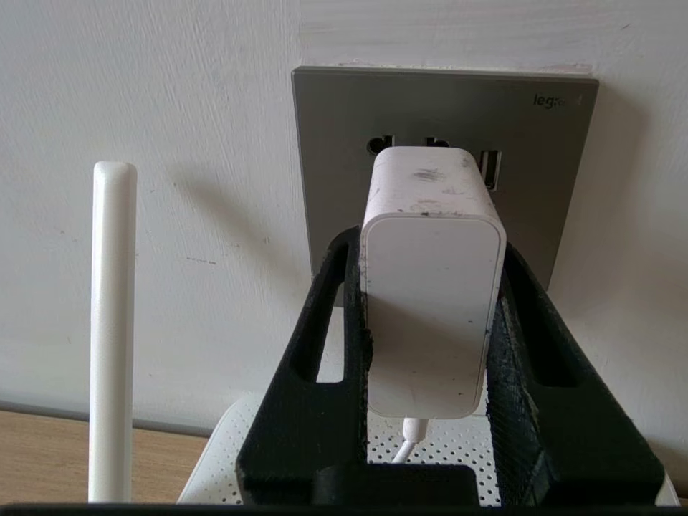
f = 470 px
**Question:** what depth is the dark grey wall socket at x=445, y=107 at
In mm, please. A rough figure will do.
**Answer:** 125

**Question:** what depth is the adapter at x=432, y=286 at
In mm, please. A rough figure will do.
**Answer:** 99

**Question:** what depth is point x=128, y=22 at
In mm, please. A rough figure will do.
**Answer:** 142

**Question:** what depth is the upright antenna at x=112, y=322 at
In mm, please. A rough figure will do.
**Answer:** 161

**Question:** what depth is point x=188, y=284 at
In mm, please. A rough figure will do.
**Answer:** 194

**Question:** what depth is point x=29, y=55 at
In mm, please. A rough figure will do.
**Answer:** 156

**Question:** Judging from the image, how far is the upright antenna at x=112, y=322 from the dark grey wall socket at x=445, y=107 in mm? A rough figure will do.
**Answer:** 127

